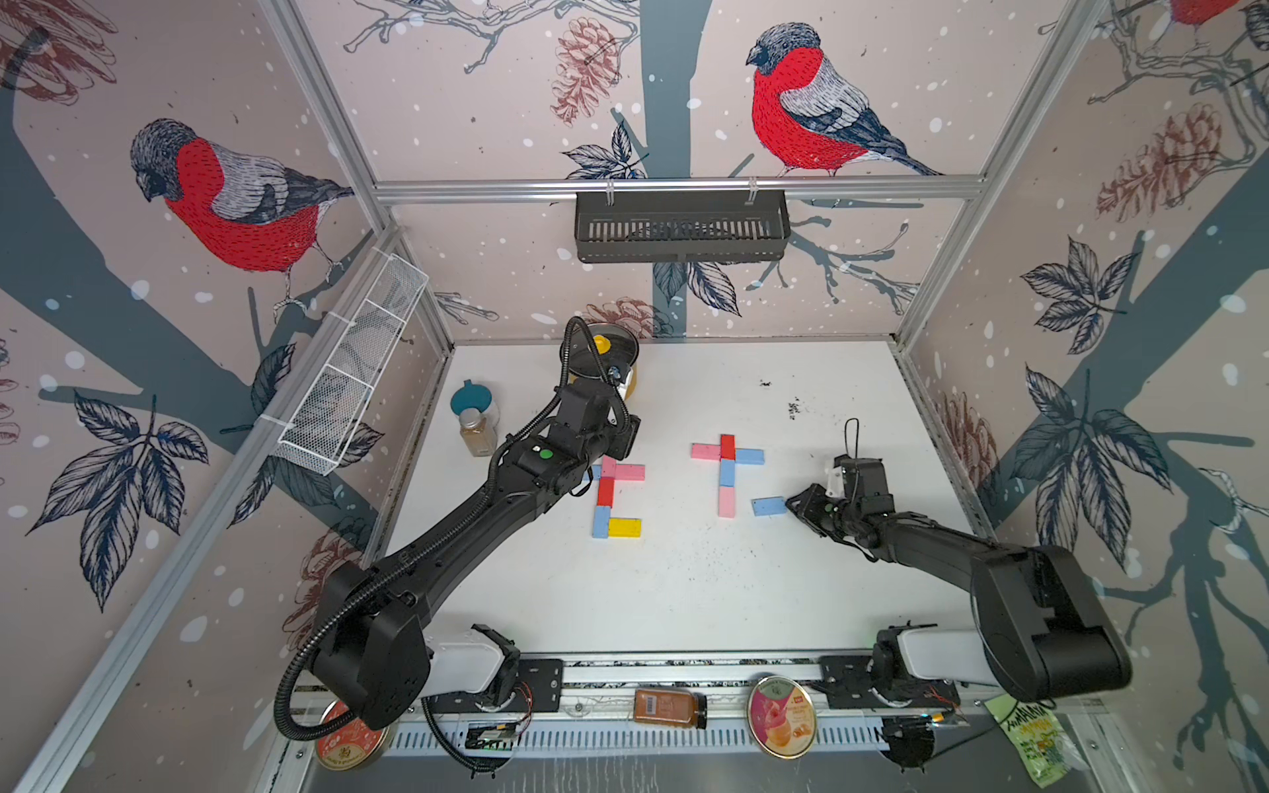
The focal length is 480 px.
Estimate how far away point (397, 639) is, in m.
0.391
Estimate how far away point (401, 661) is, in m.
0.408
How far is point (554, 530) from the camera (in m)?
0.913
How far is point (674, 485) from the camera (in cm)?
97.5
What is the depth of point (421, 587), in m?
0.430
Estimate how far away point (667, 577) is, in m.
0.857
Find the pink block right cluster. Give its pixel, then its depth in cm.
(698, 451), 101.5 cm
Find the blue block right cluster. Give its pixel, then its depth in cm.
(757, 457), 100.0 cm
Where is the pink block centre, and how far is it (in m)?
(624, 470), 0.980 m
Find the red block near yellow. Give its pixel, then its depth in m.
(728, 449), 1.019 m
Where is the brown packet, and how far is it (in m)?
(668, 707), 0.692 m
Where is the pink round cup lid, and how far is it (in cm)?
(782, 714), 69.2 cm
